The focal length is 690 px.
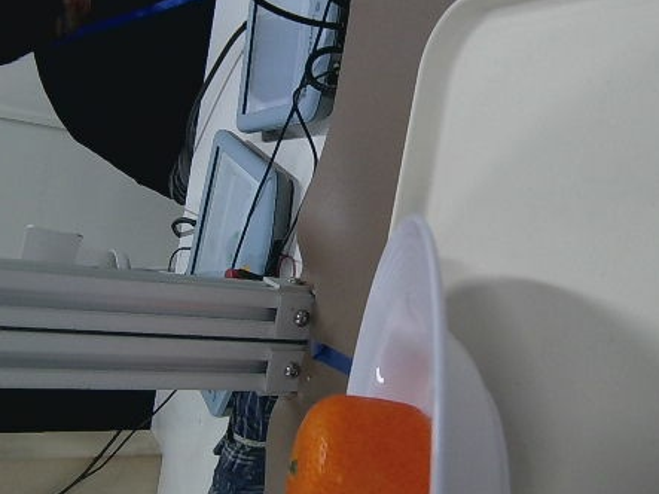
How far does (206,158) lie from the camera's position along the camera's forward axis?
1044mm

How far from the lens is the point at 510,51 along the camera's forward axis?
0.936ft

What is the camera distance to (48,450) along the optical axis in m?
1.019

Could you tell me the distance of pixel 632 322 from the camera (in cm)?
21.9

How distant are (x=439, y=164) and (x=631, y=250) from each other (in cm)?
11.7

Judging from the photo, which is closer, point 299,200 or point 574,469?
point 574,469

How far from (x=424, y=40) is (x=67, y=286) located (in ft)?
0.729

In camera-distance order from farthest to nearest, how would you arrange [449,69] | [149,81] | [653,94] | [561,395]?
[149,81] > [449,69] > [561,395] > [653,94]

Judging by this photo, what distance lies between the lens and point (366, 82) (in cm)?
39.5

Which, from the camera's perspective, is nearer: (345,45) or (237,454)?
(345,45)

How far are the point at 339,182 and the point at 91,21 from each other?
39.55 inches

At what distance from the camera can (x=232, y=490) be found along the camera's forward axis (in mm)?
686

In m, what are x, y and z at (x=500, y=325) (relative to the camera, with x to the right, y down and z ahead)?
(0.068, 0.031, 0.273)

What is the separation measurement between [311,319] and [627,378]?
0.225 meters

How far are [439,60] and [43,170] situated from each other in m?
2.128

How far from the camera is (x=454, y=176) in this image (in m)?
0.311

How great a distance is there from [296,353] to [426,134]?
0.161m

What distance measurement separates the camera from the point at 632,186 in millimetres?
224

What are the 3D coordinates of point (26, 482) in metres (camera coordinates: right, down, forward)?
(-0.428, 0.332, 0.987)

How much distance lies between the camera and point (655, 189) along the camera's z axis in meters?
0.216

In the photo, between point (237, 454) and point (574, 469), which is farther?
point (237, 454)

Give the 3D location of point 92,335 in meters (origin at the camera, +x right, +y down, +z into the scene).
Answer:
(-0.125, 0.047, 0.370)

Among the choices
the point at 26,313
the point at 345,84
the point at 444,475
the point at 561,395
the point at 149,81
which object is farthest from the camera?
the point at 149,81
